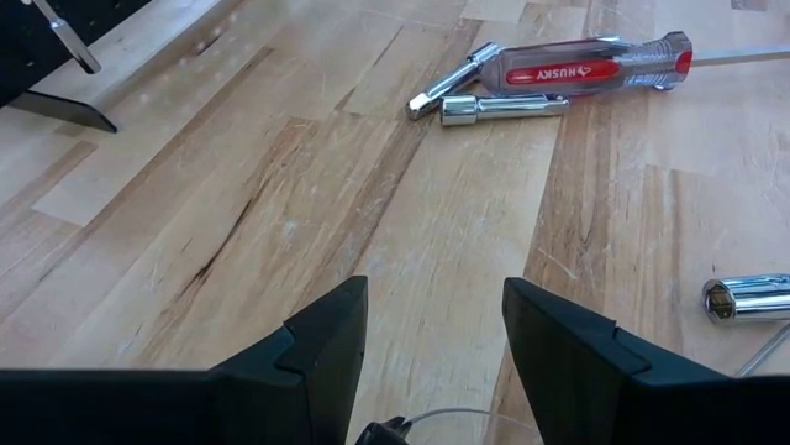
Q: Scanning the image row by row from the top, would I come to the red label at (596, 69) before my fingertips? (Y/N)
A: Y
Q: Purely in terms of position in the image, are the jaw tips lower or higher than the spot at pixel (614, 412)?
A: Higher
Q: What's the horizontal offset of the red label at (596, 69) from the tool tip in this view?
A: Right 3.8in
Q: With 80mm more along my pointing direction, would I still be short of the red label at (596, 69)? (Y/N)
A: Y
